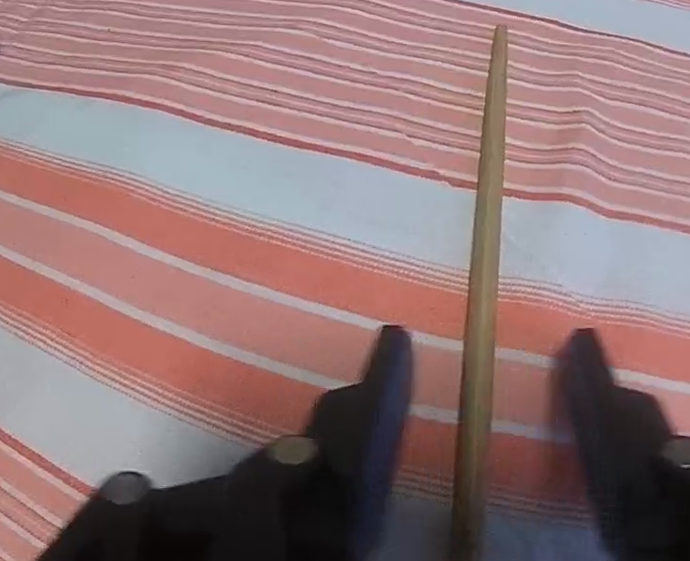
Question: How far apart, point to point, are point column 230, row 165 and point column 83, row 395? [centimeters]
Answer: about 7.7 centimeters

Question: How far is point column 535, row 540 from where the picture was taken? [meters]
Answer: about 0.109 meters

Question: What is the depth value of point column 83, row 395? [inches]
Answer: about 5.3 inches

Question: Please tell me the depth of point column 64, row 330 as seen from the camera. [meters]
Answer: about 0.142 meters

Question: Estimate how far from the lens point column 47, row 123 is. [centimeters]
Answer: about 18.1 centimeters

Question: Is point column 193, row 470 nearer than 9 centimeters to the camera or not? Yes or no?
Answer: no

